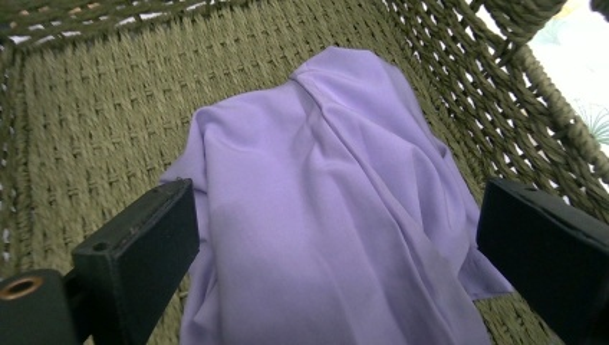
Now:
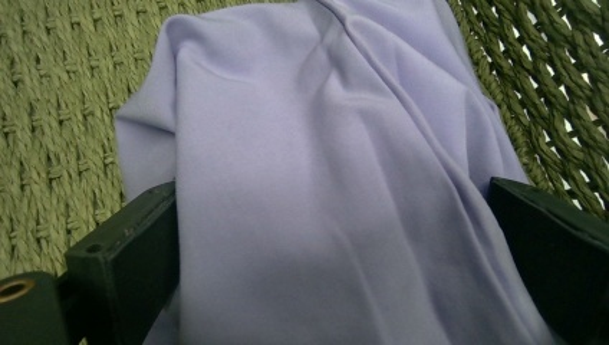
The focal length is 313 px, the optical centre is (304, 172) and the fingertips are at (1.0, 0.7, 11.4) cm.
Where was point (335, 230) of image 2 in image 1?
[320, 258]
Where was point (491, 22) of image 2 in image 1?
[444, 78]
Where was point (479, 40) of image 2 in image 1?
[437, 91]
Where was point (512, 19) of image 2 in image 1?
[456, 77]
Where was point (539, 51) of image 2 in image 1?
[478, 102]
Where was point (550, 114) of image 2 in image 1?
[494, 149]
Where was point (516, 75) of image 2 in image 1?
[466, 119]
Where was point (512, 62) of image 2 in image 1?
[462, 108]
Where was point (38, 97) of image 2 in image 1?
[92, 165]
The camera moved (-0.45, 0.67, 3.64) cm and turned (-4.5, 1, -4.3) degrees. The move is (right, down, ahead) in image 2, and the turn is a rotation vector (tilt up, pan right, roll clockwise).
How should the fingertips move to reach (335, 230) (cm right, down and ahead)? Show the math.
In image 1: (320, 258)
Lens distortion: small
Corrected for the turn = (320, 258) rotated by (4.5, -1, 4.3) degrees = (309, 233)
Disparity in x = 309 - 335 = -26 px
Pixels from centre = 309 - 304 = 5 px
Depth = (focal length * move right - pixels from centre * move ahead) / disparity = (313 * (-0.45) - 5 * 3.64) / (-26) = (-140.85 - 18.2) / (-26) = -159.05 / (-26) = 6.1 cm
Right of the camera = (x - centre x) * depth / focal length = (335 - 304) * 6.1 / 313 = 0.6 cm
Down from the camera = (y - centre y) * depth / focal length = (230 - 172) * 6.1 / 313 = 1.1 cm
Offset = (right, down, depth) - fingertips = (0.6, 1.1, 6.1) - (1.0, 0.7, 11.4) = (-0.4, 0.4, -5.3) cm
Between the fingers? no
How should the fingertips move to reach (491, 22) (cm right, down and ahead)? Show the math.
In image 1: (444, 78)
Lens distortion: small
Corrected for the turn = (444, 78) rotated by (4.5, -1, 4.3) degrees = (449, 62)
Disparity in x = 449 - 491 = -42 px
Pixels from centre = 449 - 304 = 145 px
Depth = (focal length * move right - pixels from centre * move ahead) / disparity = (313 * (-0.45) - 145 * 3.64) / (-42) = (-140.85 - 527.8) / (-42) = -668.65 / (-42) = 15.9 cm
Right of the camera = (x - centre x) * depth / focal length = (491 - 304) * 15.9 / 313 = 9.5 cm
Down from the camera = (y - centre y) * depth / focal length = (22 - 172) * 15.9 / 313 = -7.6 cm
Offset = (right, down, depth) - fingertips = (9.5, -7.6, 15.9) - (1.0, 0.7, 11.4) = (8.5, -8.3, 4.5) cm
Between the fingers? no
